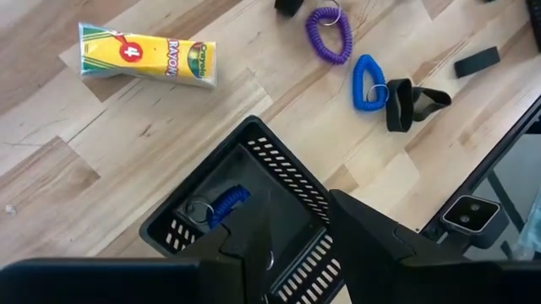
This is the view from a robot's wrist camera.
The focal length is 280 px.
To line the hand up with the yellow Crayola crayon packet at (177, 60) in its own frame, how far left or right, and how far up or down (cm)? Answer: 8.2cm left, 5.2cm up
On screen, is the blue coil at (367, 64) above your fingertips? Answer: yes
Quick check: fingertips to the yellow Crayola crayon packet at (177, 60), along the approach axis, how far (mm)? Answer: 123mm
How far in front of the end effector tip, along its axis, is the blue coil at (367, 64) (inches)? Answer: 7.9in
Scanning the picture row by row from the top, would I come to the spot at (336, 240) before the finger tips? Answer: no
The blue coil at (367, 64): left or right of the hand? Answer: right
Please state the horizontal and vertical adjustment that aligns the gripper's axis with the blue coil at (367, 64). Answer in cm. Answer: 8.7cm right, 4.7cm up
